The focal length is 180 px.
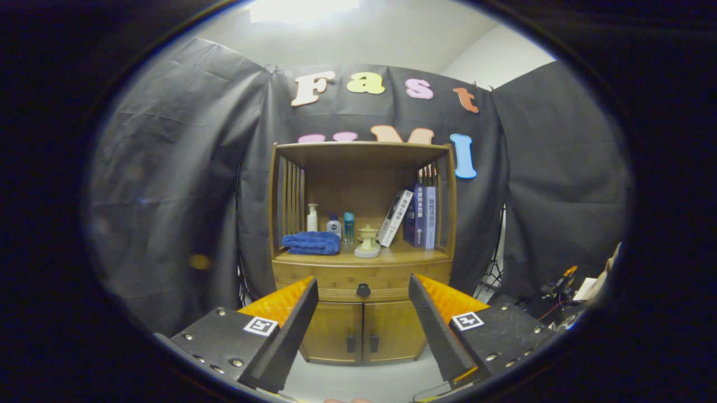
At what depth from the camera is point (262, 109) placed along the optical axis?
2.758 feet

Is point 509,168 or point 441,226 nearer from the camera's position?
point 441,226

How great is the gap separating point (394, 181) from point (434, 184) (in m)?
0.254

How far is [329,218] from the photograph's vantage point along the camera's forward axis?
0.846m

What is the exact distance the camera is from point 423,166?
76.7 cm

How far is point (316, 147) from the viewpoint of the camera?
525 millimetres

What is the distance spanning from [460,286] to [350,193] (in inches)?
38.93

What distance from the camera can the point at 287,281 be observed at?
18.53 inches

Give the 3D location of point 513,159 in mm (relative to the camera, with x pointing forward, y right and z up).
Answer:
(916, 1068, 404)

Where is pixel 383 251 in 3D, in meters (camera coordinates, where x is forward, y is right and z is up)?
(0.618, 0.073, -0.167)

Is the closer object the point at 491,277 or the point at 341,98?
the point at 341,98

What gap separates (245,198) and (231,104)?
62.1 cm

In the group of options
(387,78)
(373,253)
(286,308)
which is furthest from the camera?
(387,78)

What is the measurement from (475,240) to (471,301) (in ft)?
3.552

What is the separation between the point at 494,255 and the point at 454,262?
447 millimetres

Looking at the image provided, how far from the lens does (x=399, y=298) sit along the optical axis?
0.480 metres

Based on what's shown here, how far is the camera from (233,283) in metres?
0.685

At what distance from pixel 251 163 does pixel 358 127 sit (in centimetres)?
62.4

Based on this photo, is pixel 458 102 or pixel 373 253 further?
pixel 458 102

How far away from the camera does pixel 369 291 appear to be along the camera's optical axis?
17.44 inches

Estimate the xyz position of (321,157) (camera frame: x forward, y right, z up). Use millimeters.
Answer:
(642, -151, 218)

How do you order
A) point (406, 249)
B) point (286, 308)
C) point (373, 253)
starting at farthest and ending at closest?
point (406, 249), point (373, 253), point (286, 308)

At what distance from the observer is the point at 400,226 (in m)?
0.845
